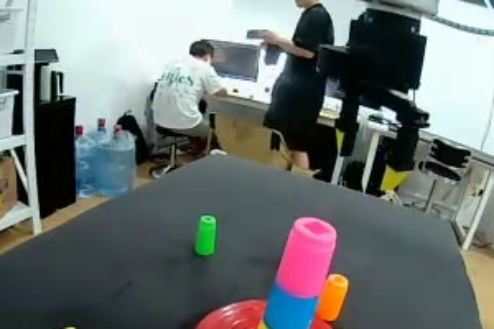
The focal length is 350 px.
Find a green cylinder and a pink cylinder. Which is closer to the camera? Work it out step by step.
Green cylinder: pixel (208, 224), depth: about 49.2 cm
Pink cylinder: pixel (313, 237), depth: about 24.1 cm
Compare the depths: 24.1 < 49.2
Closer to the camera: pink cylinder
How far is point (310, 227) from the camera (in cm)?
25.8
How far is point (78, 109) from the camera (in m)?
2.415
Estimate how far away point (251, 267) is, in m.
0.493
